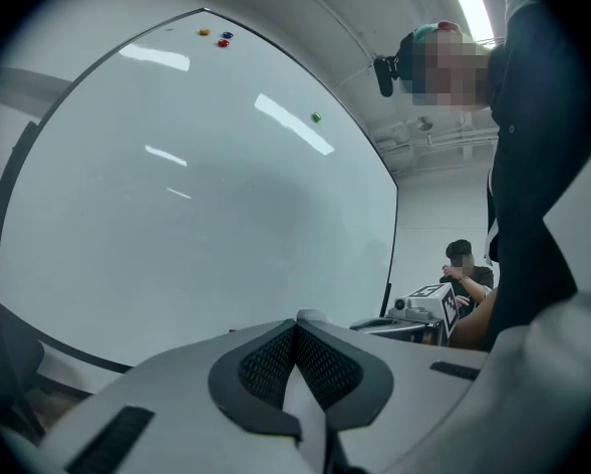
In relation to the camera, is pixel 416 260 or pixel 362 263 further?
pixel 416 260

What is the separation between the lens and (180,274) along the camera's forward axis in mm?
198

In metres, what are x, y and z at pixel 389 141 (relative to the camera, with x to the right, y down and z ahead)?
(1.340, -1.380, 1.774)

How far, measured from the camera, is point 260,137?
0.283 meters

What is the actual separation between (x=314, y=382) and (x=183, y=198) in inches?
10.88

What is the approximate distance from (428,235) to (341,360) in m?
2.561

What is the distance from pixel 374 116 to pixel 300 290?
2305 mm

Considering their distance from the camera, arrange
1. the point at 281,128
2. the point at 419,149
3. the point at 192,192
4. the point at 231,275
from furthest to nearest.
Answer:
the point at 419,149
the point at 281,128
the point at 231,275
the point at 192,192

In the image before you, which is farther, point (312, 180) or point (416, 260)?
point (416, 260)

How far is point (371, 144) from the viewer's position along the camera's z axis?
61.7 cm

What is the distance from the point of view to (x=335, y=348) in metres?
0.065

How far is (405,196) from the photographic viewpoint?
85.60 inches

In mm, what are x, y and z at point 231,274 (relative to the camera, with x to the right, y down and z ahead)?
(-113, 66, 249)

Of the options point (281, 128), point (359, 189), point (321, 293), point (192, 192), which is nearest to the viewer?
point (192, 192)

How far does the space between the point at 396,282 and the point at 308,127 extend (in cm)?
225.8

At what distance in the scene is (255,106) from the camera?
0.273m

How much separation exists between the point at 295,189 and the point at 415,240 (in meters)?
2.358

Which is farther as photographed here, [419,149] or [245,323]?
[419,149]

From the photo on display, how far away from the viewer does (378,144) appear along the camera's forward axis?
6.196 ft

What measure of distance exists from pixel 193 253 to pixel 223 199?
0.338 ft

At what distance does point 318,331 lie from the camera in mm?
86

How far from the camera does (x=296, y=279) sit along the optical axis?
33.5 centimetres

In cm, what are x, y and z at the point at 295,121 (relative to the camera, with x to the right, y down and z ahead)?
(0.1, -29.6, 33.6)
